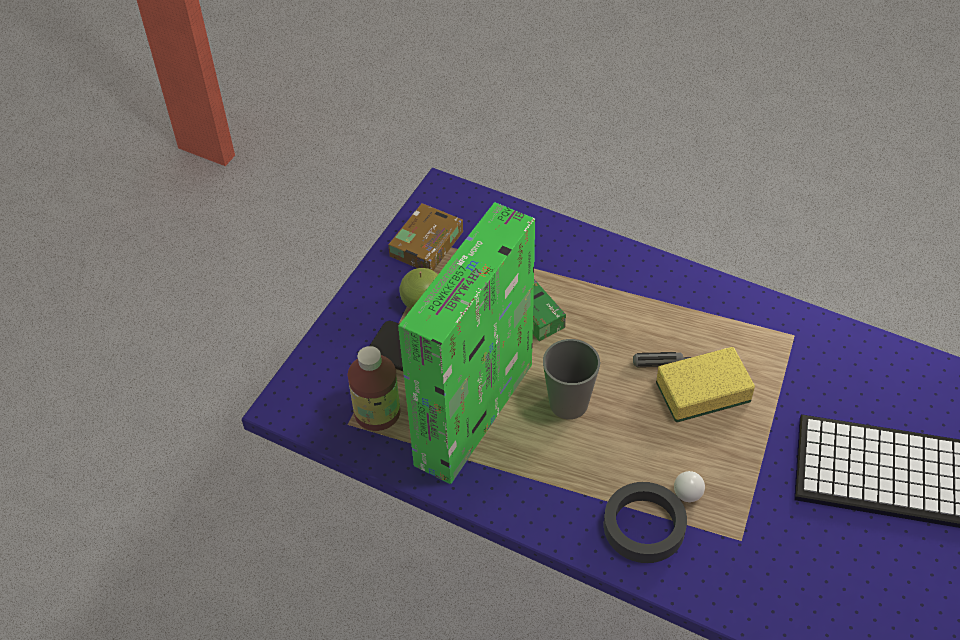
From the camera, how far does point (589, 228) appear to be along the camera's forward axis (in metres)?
1.95

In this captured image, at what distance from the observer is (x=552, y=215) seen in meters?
1.97

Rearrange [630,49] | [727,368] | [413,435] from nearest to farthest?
[413,435]
[727,368]
[630,49]

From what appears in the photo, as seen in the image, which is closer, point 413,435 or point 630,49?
point 413,435

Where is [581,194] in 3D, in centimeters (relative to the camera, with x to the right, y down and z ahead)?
(24.8, -30.6, 310.8)

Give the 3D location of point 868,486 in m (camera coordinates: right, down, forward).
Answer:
(0.501, 0.215, 1.643)

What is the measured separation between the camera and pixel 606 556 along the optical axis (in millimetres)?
1606

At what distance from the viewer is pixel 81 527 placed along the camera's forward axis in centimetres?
255.9

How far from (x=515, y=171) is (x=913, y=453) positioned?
5.434ft

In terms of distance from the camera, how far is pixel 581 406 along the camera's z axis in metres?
1.71

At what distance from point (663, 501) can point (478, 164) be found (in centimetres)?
168.0

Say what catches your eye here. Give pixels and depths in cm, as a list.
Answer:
- ball (689, 486): 162.4 cm
- sponge (704, 384): 172.3 cm

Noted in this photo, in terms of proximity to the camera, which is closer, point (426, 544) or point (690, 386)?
point (690, 386)

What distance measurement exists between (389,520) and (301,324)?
1.806 ft

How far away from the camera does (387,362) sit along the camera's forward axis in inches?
65.97

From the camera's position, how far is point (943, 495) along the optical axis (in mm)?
1632

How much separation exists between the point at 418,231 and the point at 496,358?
1.160 feet

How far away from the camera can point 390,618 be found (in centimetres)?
242.4
